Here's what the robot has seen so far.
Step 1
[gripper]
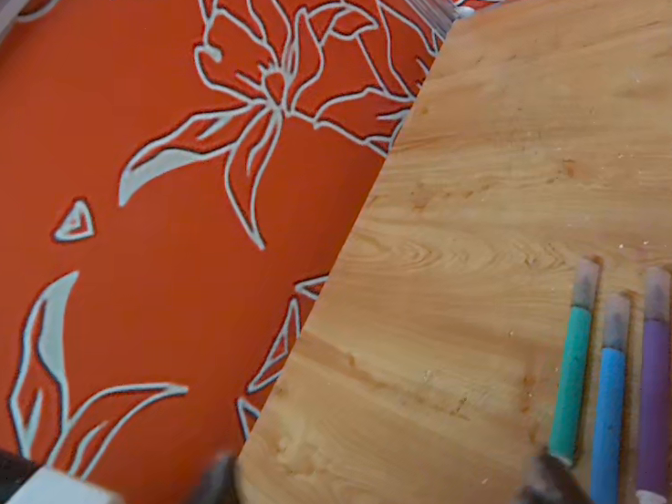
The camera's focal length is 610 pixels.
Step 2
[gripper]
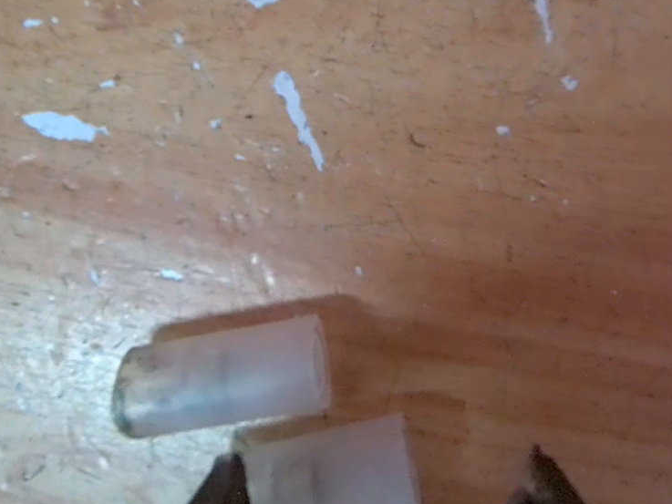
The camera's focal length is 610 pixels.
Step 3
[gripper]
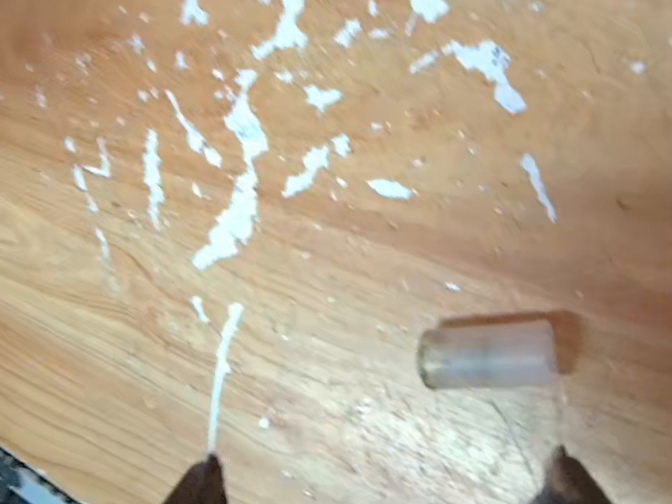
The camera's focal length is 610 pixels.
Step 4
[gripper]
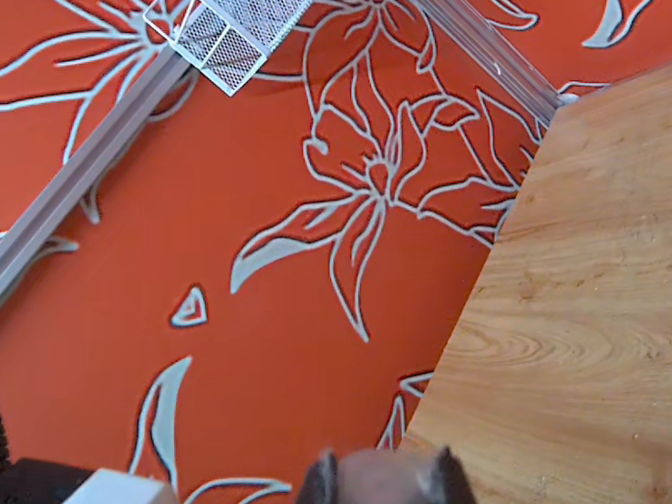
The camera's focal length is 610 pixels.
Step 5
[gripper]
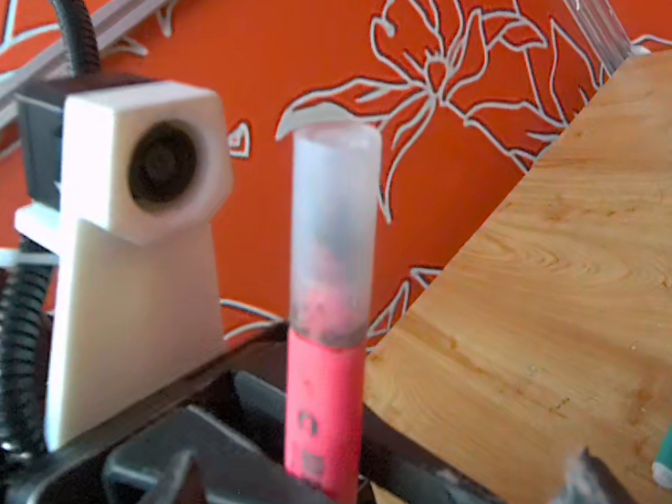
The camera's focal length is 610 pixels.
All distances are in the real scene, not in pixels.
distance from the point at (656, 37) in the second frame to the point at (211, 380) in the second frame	9.9 cm
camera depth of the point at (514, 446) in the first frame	43.6 cm
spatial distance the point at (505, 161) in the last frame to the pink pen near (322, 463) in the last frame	71.5 cm
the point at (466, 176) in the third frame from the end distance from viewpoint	18.0 cm
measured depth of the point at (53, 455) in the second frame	13.3 cm
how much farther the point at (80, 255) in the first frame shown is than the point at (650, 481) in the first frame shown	29.6 cm
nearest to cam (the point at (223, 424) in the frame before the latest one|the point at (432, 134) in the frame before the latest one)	The point at (223, 424) in the frame before the latest one
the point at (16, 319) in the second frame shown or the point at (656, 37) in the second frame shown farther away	The point at (16, 319) in the second frame shown
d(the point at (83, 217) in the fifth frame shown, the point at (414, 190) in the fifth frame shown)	62.6 cm
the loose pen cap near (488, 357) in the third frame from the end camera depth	16.7 cm
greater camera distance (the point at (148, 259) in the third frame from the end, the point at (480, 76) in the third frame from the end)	The point at (148, 259) in the third frame from the end
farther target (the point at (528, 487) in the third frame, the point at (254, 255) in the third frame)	The point at (254, 255) in the third frame
